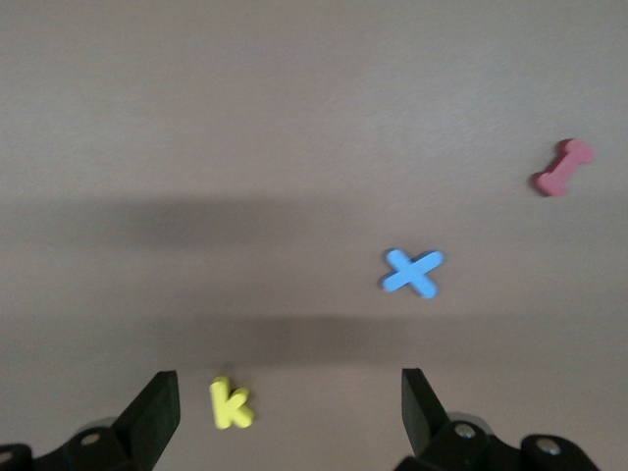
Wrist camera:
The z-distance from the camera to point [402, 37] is 8 in.
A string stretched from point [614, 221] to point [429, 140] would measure 5 in.
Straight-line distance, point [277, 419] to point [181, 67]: 9 in.
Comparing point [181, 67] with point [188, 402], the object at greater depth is point [188, 402].
